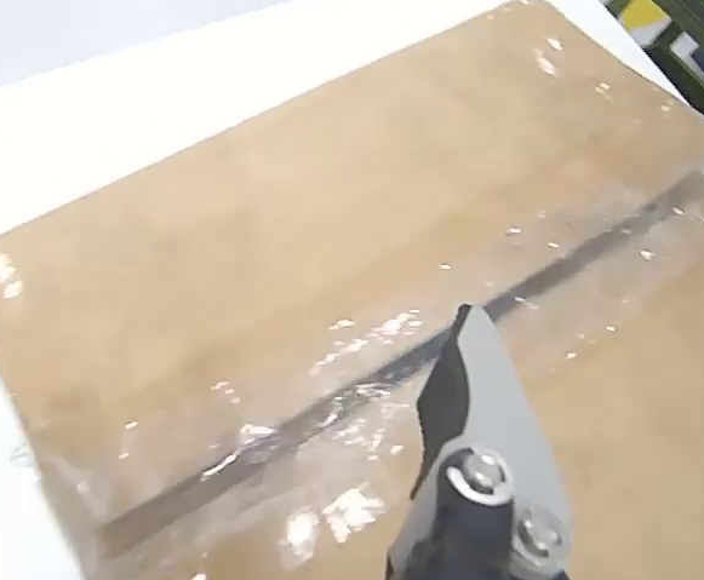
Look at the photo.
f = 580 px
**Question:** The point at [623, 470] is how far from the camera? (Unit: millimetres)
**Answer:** 232 millimetres

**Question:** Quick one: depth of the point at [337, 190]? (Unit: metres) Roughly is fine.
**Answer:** 0.25 metres

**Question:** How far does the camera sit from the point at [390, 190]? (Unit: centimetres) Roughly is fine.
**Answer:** 25 centimetres

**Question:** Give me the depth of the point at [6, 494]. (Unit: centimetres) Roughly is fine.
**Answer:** 30 centimetres

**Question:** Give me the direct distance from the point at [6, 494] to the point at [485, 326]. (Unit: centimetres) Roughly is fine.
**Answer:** 31 centimetres

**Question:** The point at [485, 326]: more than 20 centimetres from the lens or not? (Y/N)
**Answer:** N

